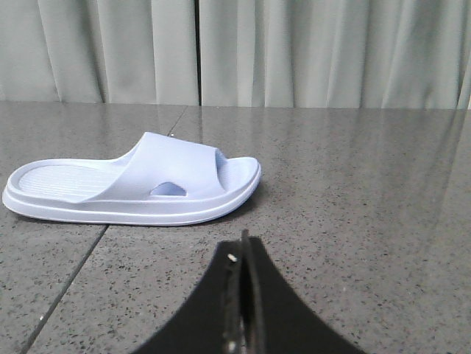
Query: How far is the slipper from where the picture was taken? A rough figure will do.
Result: roughly 12 inches
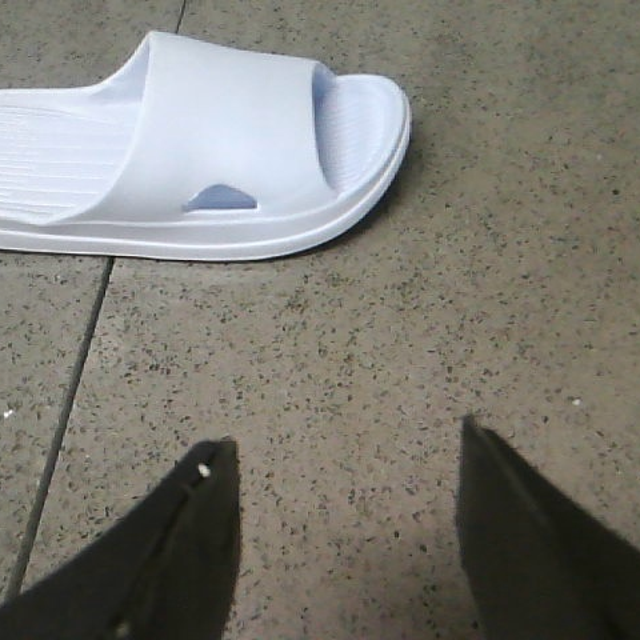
Query: How far is the slipper @ (x=211, y=152) from where the picture was taken? A rough figure will do.
Result: roughly 11 inches
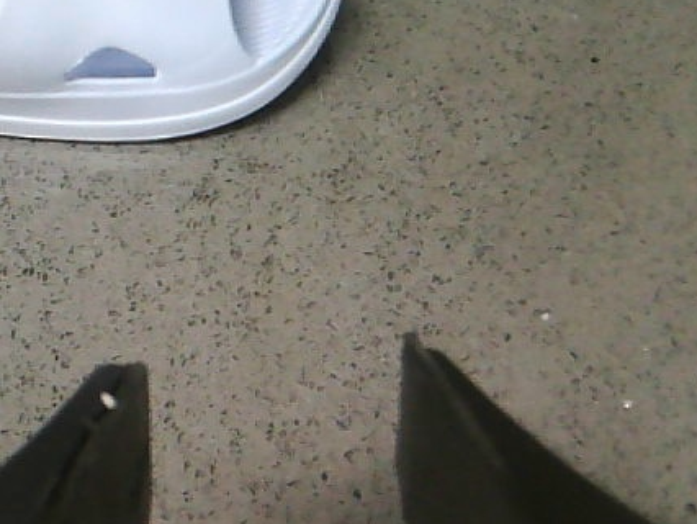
Query: How far is the slipper @ (x=98, y=7) from where the picture was taken? A rough figure will do.
Result: roughly 11 inches
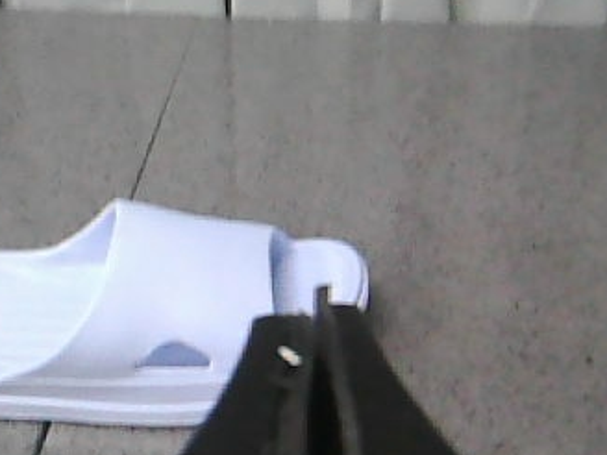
Query: How far is the slipper @ (x=115, y=324) from where the picture was taken? A rough figure will do.
Result: roughly 15 inches
